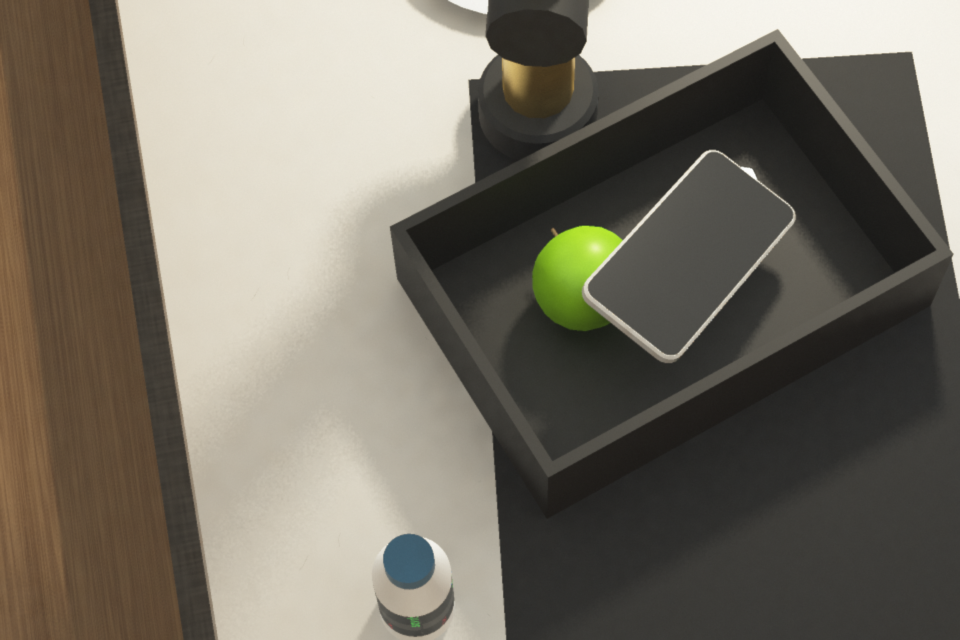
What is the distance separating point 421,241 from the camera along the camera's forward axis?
3.996 ft

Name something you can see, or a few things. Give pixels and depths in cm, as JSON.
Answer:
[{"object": "phone", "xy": [688, 256], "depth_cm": 119.2}]

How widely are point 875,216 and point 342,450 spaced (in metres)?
0.39

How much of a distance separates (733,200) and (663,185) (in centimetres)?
7.7

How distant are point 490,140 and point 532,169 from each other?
0.09 metres

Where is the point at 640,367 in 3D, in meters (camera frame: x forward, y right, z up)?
(1.226, 0.106, -0.031)

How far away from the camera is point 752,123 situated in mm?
1306

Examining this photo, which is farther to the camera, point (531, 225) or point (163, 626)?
point (163, 626)

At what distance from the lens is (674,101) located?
124.4 cm

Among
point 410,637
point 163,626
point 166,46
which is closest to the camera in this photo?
point 410,637

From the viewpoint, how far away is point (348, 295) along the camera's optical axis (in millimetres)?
1258

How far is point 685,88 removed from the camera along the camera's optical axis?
1.24 m

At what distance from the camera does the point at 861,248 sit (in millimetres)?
1261

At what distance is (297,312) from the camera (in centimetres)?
125.3

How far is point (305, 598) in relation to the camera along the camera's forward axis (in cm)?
116.7

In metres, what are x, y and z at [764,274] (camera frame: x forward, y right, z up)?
(1.254, 0.193, 0.031)

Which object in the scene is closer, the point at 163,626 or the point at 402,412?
the point at 402,412

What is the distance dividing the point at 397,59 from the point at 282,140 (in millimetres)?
105
